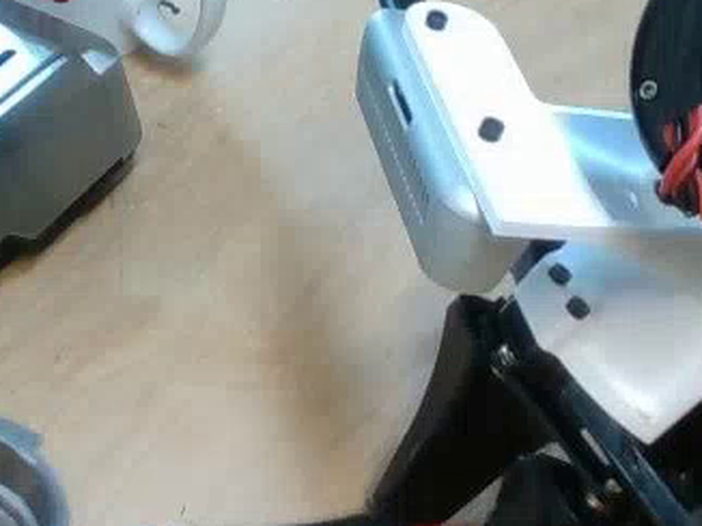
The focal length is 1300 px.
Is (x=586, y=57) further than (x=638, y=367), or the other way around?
(x=586, y=57)

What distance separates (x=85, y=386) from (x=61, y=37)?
13.2 cm

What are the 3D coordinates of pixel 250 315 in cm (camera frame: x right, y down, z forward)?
(-3.5, 1.9, 45.9)

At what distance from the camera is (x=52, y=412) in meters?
0.42

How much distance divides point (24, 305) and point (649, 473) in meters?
0.24

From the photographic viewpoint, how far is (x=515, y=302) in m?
0.32

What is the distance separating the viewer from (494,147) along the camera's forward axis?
0.928 ft

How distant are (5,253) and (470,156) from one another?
9.08 inches

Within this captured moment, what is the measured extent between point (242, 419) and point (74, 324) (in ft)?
0.23

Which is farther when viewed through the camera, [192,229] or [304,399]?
[192,229]

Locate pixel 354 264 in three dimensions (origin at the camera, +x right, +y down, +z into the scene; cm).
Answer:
(0.1, 0.0, 48.5)

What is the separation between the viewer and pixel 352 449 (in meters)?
0.42

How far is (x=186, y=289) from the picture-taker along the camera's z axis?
18.29 inches

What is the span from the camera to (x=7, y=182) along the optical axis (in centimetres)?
43.1

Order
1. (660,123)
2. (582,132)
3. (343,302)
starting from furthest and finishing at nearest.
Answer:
(343,302) > (582,132) > (660,123)

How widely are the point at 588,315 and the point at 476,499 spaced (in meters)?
0.10

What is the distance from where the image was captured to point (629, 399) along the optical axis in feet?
0.98

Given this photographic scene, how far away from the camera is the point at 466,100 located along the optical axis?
29.2 centimetres

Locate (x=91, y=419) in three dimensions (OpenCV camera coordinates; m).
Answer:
(-0.084, 0.051, 0.416)

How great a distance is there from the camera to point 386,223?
504mm

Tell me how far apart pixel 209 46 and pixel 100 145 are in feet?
0.39

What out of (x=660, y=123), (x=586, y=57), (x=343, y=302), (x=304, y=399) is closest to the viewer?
(x=660, y=123)

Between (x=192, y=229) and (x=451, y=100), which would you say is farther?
(x=192, y=229)
